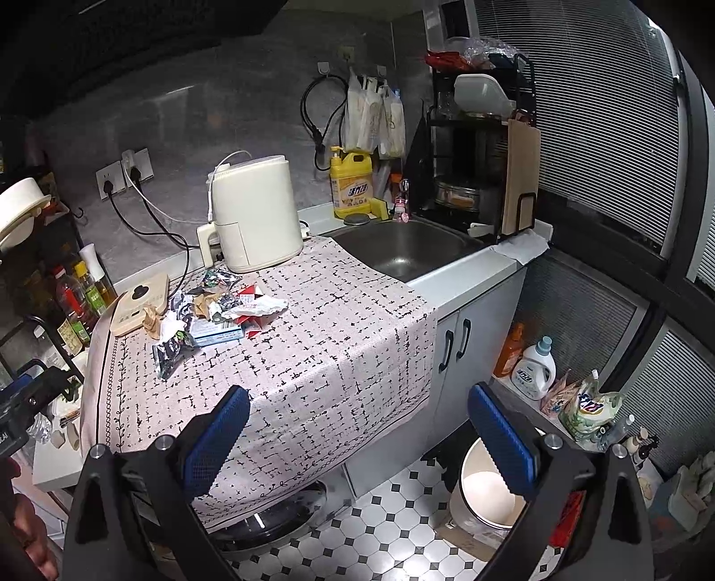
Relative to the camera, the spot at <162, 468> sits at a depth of 53 millimetres.
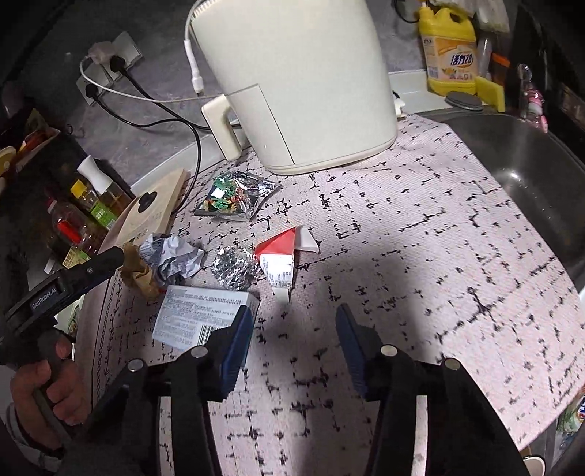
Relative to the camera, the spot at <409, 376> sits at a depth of 61 millimetres.
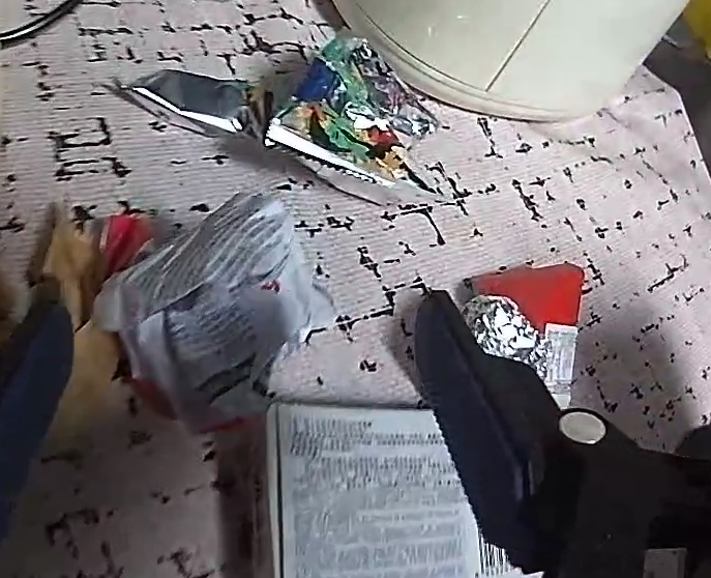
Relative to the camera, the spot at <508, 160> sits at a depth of 335 millimetres.
